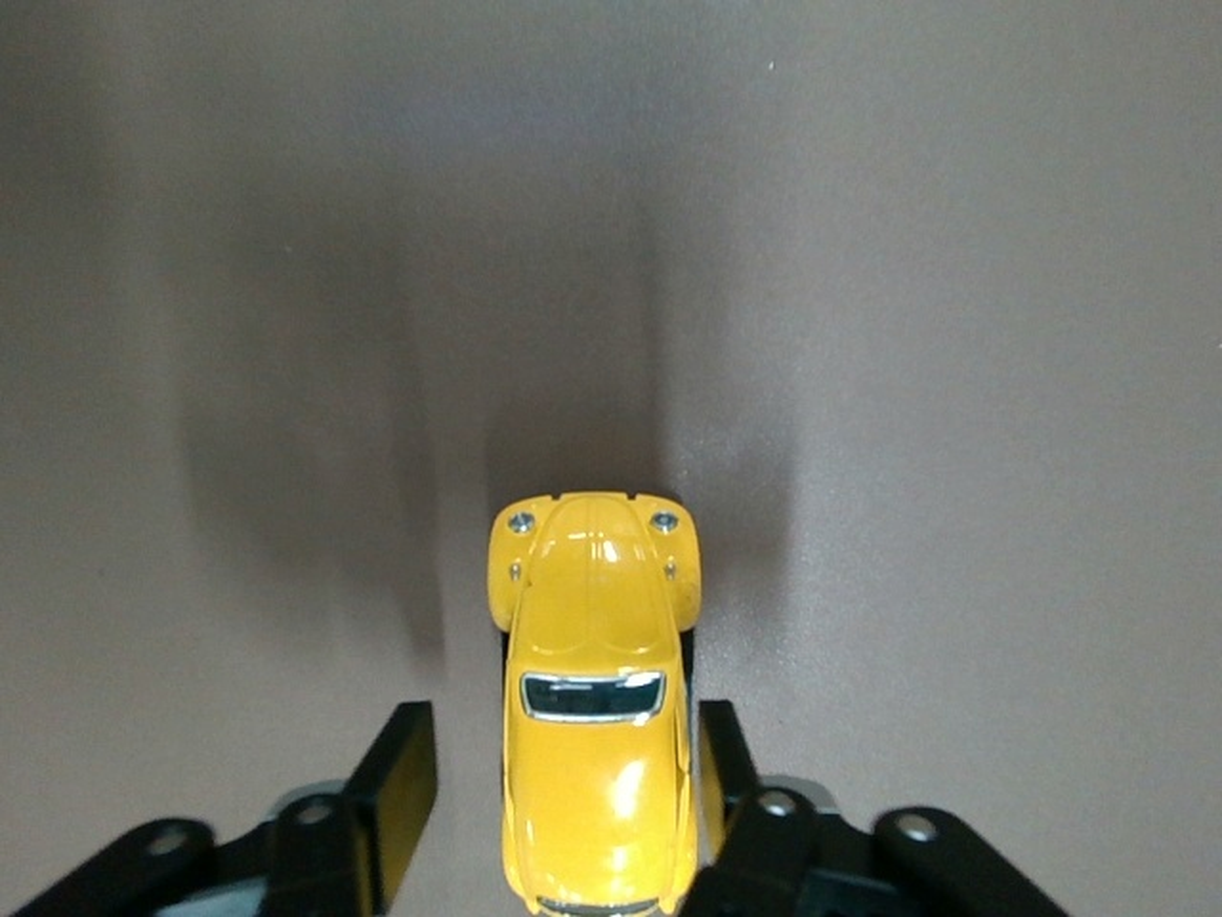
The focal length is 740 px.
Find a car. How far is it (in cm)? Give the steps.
Pixel: (592, 568)
Edge pixels: (505, 703), (690, 703)
Size in pixels = 690 − 505 = 185 px
Physical size ≈ 3.7 cm
Depth = focal length × physical size ÷ size in pixels = 740 × 3.7 ÷ 185 = 14.8 cm
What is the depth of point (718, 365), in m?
0.16
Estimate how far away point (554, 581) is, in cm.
14.6
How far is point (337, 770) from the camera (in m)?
0.18
